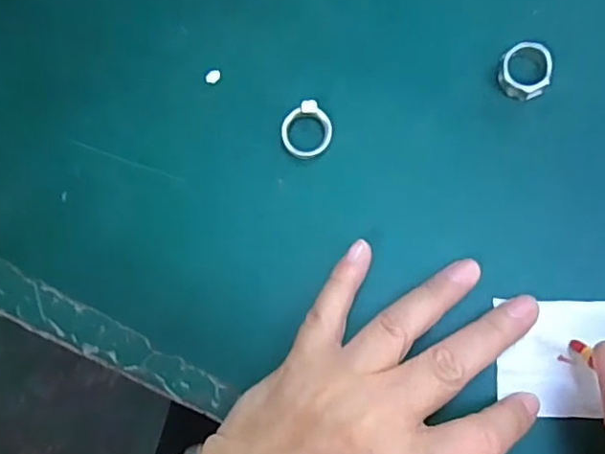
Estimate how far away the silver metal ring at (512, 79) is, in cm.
25.8
